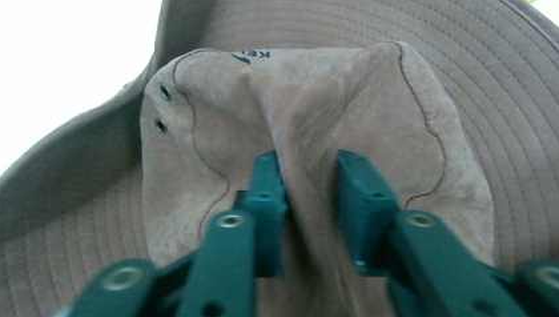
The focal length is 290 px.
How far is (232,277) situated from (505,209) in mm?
220

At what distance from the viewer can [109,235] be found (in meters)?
0.189

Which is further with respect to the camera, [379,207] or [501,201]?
[501,201]

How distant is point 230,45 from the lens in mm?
232

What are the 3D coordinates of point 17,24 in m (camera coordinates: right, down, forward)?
(-0.227, -0.116, 0.250)

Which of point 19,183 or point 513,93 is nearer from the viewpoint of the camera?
point 19,183

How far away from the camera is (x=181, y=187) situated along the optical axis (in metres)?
0.166

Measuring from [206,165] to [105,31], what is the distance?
178 millimetres

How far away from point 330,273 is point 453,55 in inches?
8.14

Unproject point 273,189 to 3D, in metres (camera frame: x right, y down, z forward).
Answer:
(-0.002, 0.009, 0.084)

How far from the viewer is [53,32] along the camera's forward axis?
0.246m

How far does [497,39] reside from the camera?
0.207 metres

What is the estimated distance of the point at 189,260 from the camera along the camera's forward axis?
0.220 ft

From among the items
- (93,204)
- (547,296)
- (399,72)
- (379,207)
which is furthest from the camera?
(93,204)

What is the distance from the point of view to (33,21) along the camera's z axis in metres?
0.249

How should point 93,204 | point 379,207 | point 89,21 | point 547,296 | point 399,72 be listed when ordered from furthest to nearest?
point 89,21 → point 93,204 → point 399,72 → point 379,207 → point 547,296

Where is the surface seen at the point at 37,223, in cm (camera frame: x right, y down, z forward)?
(-14.0, 3.8, 16.7)

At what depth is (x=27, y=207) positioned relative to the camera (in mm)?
157

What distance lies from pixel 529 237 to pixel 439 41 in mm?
152

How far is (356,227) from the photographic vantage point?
0.084 m

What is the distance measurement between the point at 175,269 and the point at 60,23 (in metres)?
0.284

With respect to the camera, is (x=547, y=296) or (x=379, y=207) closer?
(x=547, y=296)

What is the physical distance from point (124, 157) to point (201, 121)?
0.267 ft
